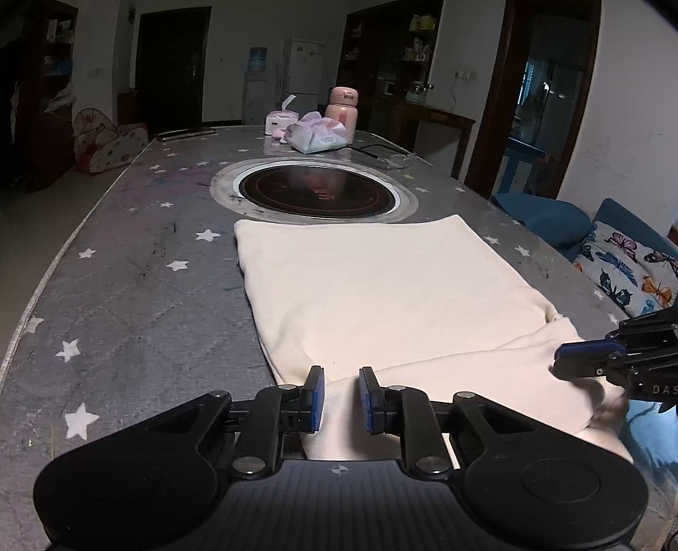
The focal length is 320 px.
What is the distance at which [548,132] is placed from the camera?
2.81 m

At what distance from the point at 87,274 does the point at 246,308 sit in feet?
0.57

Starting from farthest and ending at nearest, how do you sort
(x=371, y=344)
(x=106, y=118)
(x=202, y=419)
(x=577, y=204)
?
(x=106, y=118) → (x=577, y=204) → (x=371, y=344) → (x=202, y=419)

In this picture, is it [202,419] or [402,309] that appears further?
[402,309]

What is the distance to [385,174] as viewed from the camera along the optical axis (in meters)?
0.56

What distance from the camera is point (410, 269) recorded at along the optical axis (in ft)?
0.95

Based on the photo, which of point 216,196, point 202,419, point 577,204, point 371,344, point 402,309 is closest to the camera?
point 202,419

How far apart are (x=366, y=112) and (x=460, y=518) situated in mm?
4120

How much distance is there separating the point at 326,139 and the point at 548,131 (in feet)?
12.34

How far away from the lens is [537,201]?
1.18 meters

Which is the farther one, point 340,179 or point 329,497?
point 340,179

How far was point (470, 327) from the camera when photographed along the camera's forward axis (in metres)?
0.24

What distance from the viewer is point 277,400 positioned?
96 mm

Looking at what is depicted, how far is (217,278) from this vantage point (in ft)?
0.82

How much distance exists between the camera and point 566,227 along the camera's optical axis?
3.824 feet

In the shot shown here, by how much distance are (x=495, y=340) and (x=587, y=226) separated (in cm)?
156.6

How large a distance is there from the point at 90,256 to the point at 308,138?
480mm

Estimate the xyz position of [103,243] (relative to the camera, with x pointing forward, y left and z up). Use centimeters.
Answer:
(26.9, 26.1, 6.0)

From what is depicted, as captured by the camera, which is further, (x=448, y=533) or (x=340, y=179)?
(x=340, y=179)

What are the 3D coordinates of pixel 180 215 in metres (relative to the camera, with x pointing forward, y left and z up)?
(0.332, 0.192, 0.098)

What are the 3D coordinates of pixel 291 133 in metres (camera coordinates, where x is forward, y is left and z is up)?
(0.600, 0.106, 0.350)

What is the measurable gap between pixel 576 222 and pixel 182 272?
163.4 centimetres

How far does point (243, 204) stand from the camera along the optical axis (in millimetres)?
374
